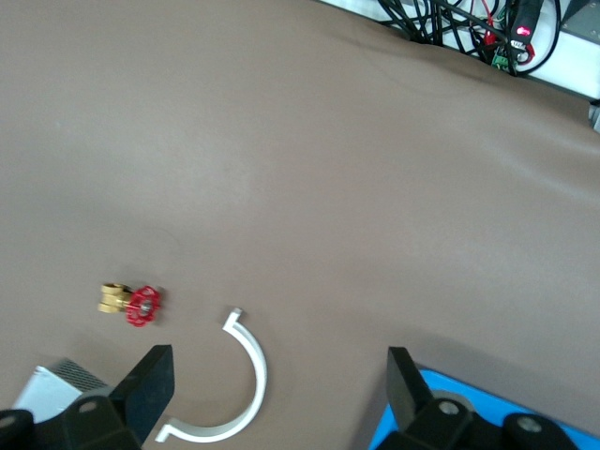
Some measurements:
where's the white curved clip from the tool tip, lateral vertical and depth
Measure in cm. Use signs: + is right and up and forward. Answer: (-13.4, -23.0, +28.5)
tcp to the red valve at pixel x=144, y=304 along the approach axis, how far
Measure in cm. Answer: 28.5
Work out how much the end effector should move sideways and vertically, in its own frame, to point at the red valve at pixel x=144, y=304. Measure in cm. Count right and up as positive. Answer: (-18.8, -5.7)
